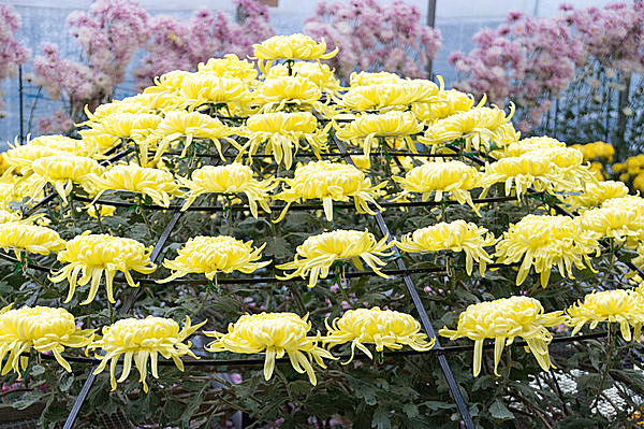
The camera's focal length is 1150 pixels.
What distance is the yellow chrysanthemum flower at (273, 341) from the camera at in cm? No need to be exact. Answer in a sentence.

The distance from the camera to the yellow chrysanthemum flower at (273, 341) is 149 cm.

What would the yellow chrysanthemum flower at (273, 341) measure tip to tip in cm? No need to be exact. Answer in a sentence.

The longest measurement of the yellow chrysanthemum flower at (273, 341) is around 17 cm.

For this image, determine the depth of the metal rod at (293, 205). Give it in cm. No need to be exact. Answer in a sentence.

The camera is separated from the metal rod at (293, 205) by 175 cm.

